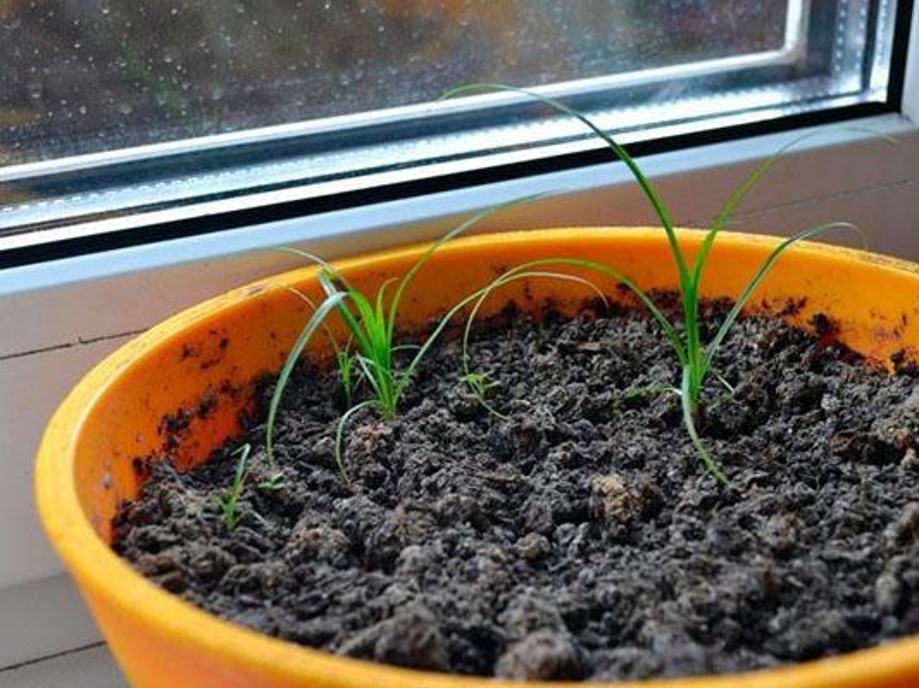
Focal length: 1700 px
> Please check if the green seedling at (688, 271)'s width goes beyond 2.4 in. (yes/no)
yes
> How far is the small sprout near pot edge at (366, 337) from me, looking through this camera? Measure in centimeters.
43.3 cm
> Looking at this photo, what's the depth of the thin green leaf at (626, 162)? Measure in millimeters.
386 mm
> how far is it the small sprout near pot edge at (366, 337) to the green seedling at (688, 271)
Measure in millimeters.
84 mm
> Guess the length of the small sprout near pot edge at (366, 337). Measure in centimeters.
9.0 cm
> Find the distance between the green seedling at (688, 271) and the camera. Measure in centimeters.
43.2 cm
